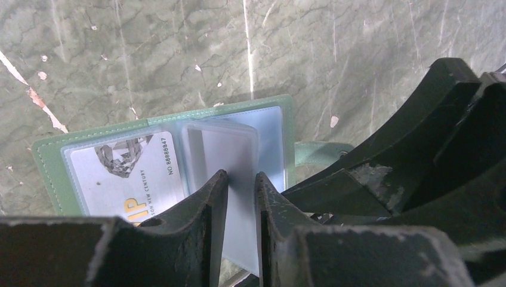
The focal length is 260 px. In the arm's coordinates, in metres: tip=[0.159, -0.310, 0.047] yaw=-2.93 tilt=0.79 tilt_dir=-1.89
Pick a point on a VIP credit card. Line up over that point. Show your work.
VIP credit card: at (123, 168)
Where the gripper would land: (241, 175)
Gap right in the image ≈ -0.061 m
Gap up in the image ≈ 0.001 m
Image right, in the arm's axes = (cos(yaw), sin(yaw)) = (cos(-2.93), sin(-2.93)) = (-0.978, -0.210)
Image up, in the arm's axes = (-sin(yaw), cos(yaw)) = (0.210, -0.978)
Move = gap right × image right + gap up × image up = -0.061 × (-0.978, -0.210) + 0.001 × (0.210, -0.978) = (0.060, 0.012) m
Target = tip + move = (0.159, -0.310) + (0.060, 0.012) = (0.219, -0.298) m
Distance to move = √(0.060² + 0.012²) = 0.061 m
Lined up before moving (within 0.02 m)? 0.061 ≥ 0.02, so no
